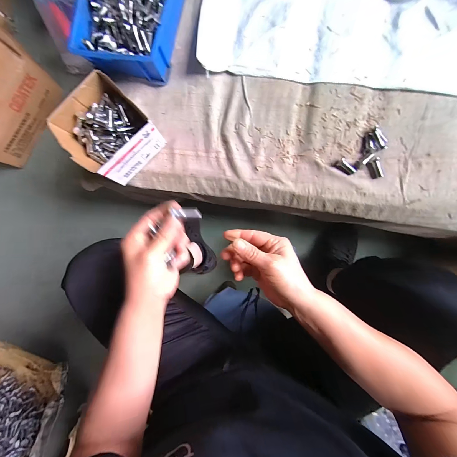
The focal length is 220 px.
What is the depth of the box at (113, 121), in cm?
42.1
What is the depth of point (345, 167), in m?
0.39
